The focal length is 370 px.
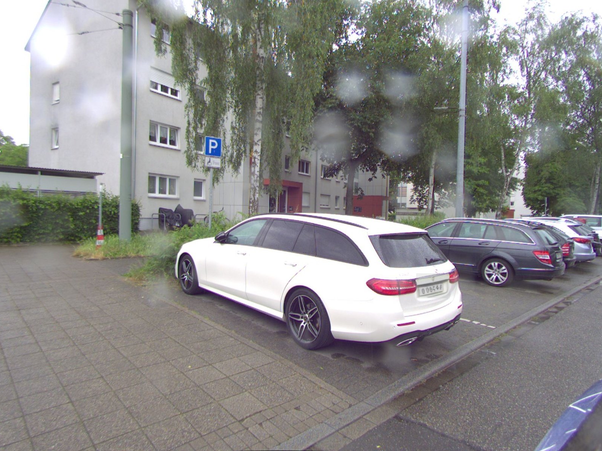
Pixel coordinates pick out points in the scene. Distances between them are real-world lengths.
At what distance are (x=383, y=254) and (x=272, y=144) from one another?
10.1 m

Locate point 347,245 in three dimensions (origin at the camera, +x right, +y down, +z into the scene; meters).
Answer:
(0.50, 0.21, 4.10)

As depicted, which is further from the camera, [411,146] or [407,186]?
[407,186]

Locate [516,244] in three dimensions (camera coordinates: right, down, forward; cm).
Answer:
(467, 39, 837)

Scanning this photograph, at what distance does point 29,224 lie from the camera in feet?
36.6

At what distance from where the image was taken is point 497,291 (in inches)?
308

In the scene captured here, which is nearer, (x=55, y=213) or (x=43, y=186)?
(x=55, y=213)

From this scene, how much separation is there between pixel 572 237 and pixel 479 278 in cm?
311

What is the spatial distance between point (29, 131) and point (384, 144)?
23.1 meters

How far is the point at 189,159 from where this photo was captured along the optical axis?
11821 mm

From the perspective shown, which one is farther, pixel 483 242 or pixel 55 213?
pixel 55 213

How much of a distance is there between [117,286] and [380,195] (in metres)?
34.6

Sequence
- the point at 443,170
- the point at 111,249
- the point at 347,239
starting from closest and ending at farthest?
the point at 347,239
the point at 111,249
the point at 443,170

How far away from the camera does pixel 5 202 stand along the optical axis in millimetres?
10702

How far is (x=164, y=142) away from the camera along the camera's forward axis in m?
21.9

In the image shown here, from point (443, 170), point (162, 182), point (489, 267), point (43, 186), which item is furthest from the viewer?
point (443, 170)

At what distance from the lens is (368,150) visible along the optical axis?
921 inches

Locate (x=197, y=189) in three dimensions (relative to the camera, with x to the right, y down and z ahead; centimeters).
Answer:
(-666, -225, 2365)

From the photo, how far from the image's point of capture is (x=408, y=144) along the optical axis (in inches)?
993

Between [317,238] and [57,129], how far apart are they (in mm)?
23532

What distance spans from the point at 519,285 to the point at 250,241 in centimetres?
647

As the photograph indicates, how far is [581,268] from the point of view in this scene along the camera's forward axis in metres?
12.1

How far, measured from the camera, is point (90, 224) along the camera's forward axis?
12441 mm
